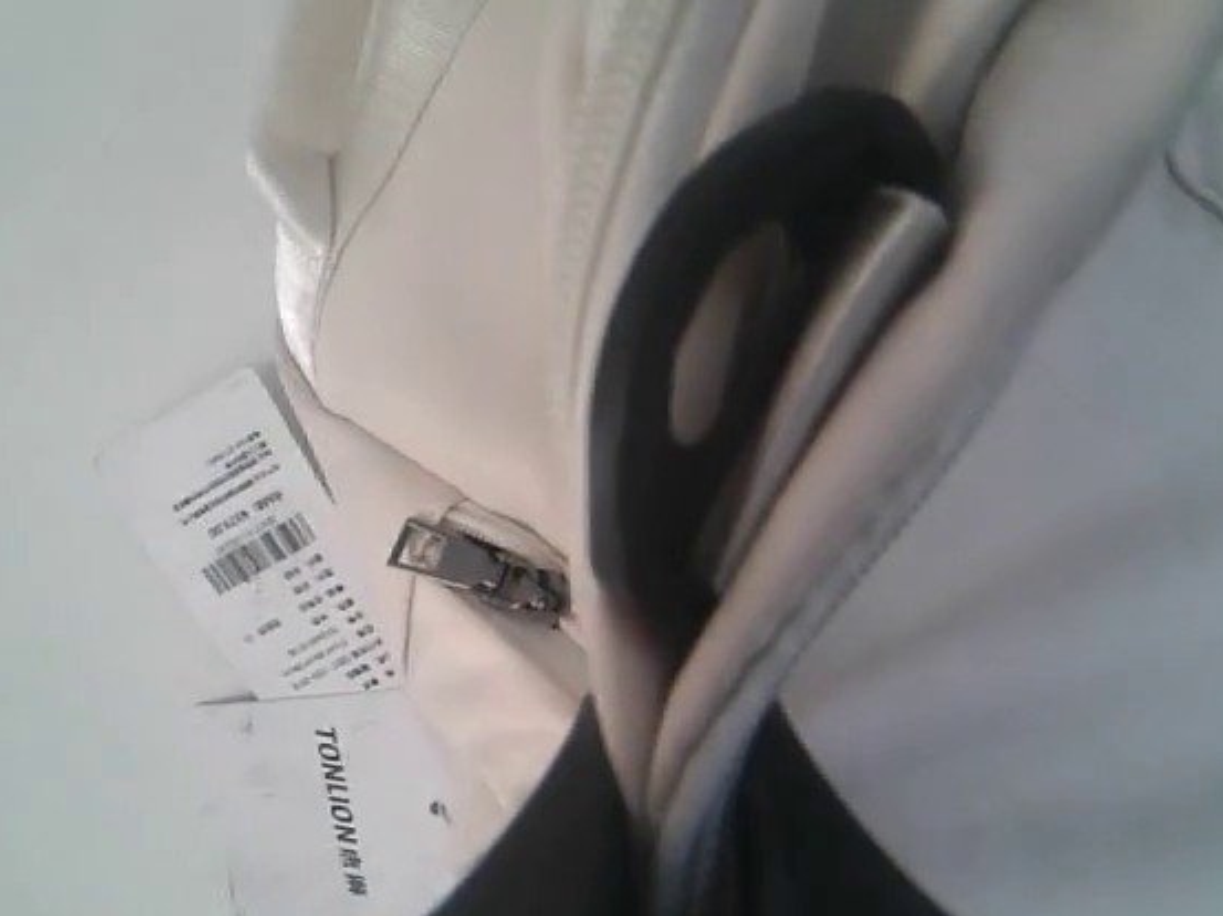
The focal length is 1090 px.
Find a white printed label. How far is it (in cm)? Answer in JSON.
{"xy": [217, 487], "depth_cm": 28.7}
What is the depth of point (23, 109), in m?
0.271
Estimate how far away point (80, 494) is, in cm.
28.4
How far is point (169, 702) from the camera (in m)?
0.293
